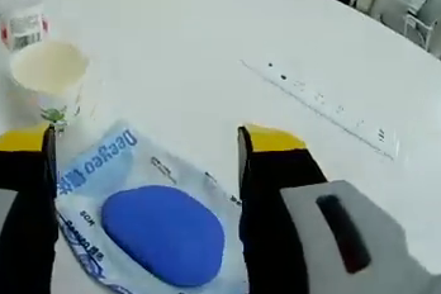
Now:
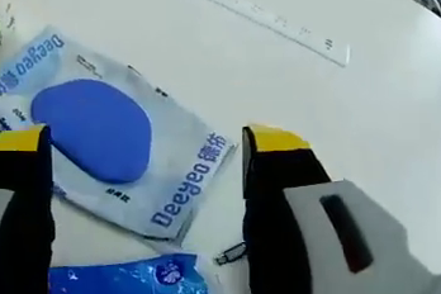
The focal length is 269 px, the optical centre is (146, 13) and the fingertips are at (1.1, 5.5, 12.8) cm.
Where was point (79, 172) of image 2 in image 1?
[150, 278]
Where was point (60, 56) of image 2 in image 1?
[132, 155]
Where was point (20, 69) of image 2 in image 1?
[89, 167]
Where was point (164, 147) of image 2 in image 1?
[235, 254]
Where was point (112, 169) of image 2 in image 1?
[183, 274]
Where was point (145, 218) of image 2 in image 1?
out of view
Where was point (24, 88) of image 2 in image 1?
[92, 188]
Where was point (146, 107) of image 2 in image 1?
[220, 216]
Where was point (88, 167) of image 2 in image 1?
[159, 273]
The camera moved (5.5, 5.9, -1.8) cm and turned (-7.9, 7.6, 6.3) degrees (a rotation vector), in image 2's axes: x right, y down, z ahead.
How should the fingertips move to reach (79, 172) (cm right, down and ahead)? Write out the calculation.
Same point in image 1: (150, 278)
Lens distortion: too large to triangulate
Depth ≈ 16.9 cm
Right of the camera ≈ -5.0 cm
Down from the camera ≈ 11.8 cm
Offset = (right, down, depth) - fingertips = (-5.0, 11.8, 16.9) - (1.1, 5.5, 12.8) = (-6.1, 6.3, 4.1) cm
If I closed now, would that point be between the fingertips? no
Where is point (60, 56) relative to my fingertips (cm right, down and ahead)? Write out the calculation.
Same point in image 1: (132, 155)
Lens distortion: too large to triangulate
Depth ≈ 25.7 cm
Right of the camera ≈ -8.6 cm
Down from the camera ≈ 4.3 cm
Offset = (right, down, depth) - fingertips = (-8.6, 4.3, 25.7) - (1.1, 5.5, 12.8) = (-9.7, -1.2, 12.9) cm
If I closed now, would that point be between the fingertips? no
